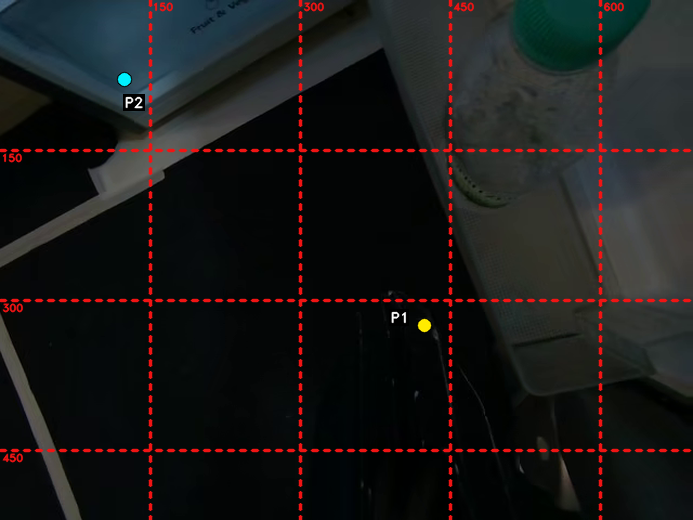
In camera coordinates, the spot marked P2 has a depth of fifty-nine centimetres.
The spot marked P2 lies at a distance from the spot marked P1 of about sixty-five centimetres.
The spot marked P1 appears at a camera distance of eight centimetres.
